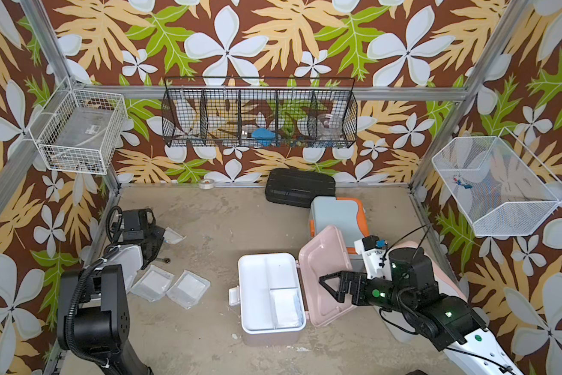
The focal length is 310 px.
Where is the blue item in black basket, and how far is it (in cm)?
(264, 136), 96.2 cm
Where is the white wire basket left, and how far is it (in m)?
(76, 135), 0.856 m
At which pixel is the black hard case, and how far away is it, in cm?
(288, 186), 114.3 cm
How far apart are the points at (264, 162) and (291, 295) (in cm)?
54.9
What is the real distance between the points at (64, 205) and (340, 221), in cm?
82.4
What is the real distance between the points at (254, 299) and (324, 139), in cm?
54.1
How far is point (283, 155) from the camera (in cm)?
116.6
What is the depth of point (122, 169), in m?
1.225
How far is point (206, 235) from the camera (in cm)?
108.9
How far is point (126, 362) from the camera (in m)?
0.573
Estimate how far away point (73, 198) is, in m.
1.000
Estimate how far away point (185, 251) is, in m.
1.044
